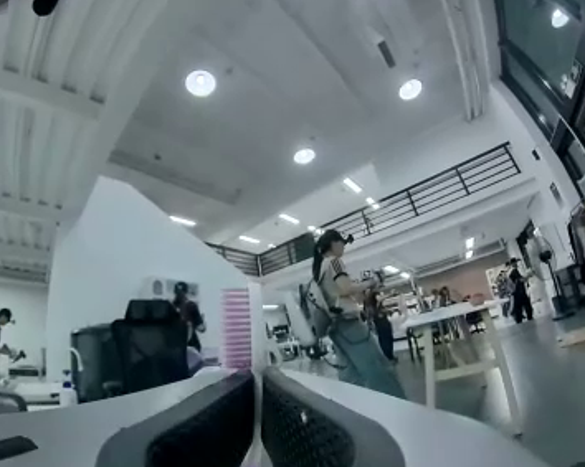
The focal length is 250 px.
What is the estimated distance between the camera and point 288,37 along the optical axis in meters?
4.146

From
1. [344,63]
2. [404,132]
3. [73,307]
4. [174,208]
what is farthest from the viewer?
[174,208]

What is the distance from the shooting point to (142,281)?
316.1 cm

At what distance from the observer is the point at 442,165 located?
547.9 centimetres

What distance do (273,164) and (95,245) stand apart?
5566 mm

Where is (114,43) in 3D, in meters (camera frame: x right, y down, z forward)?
(-1.094, -1.265, 1.151)

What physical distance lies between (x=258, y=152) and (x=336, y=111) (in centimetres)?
231.2

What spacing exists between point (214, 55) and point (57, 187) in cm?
371.6

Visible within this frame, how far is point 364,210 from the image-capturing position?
665.6 cm

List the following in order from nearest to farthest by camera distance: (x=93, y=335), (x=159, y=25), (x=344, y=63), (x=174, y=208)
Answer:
(x=159, y=25) → (x=93, y=335) → (x=344, y=63) → (x=174, y=208)

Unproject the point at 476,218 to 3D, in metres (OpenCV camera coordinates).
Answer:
(3.919, -0.346, 4.808)

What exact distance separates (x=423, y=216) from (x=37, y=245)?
7509 mm

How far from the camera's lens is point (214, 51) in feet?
13.176

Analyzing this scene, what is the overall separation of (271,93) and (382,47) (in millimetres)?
2539

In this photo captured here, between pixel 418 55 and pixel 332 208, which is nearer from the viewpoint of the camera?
pixel 418 55

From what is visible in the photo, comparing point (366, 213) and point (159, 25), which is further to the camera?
point (366, 213)

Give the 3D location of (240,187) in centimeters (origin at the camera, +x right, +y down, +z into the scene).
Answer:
(-166.7, -152.1, 791.6)

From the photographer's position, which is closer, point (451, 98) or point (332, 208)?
point (451, 98)

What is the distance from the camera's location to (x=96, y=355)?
1637mm

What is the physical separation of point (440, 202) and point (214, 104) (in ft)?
17.863

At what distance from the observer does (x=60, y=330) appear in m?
1.828

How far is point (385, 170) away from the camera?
21.202ft

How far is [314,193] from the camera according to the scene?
26.283 ft
